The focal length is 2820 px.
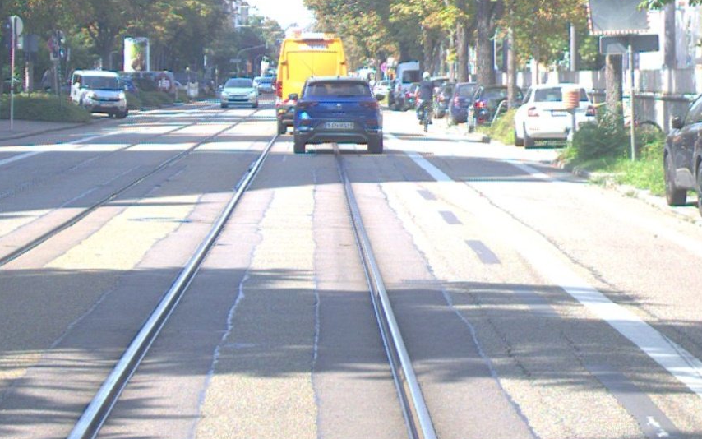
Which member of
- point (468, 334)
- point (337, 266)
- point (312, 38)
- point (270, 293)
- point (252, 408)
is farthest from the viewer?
point (312, 38)

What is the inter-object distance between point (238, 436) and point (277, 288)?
782cm

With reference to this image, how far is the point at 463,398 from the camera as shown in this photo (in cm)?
1316

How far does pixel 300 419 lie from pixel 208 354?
2642 millimetres

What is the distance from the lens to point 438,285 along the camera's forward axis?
65.5 ft

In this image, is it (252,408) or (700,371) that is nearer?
(252,408)

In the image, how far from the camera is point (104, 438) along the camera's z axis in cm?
1192

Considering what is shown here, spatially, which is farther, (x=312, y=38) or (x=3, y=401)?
(x=312, y=38)

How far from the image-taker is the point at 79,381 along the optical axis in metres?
13.7

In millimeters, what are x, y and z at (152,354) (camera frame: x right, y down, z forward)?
(-1065, 721, 15169)

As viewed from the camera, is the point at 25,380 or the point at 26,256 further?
the point at 26,256

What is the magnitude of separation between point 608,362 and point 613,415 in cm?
237

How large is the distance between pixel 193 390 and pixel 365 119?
41737 mm

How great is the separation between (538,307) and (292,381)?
4.71m

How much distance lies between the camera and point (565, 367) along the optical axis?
1426 cm

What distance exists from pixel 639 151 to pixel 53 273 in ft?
89.8

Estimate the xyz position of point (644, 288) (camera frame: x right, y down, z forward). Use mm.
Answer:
(2120, 498, 20378)

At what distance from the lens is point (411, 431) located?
38.8 feet

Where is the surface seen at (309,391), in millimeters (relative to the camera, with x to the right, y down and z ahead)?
(-197, 806, 13314)

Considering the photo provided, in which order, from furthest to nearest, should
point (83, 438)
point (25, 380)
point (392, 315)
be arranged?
point (392, 315) → point (25, 380) → point (83, 438)

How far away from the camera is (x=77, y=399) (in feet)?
42.5

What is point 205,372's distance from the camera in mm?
14278

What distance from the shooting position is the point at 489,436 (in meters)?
11.8
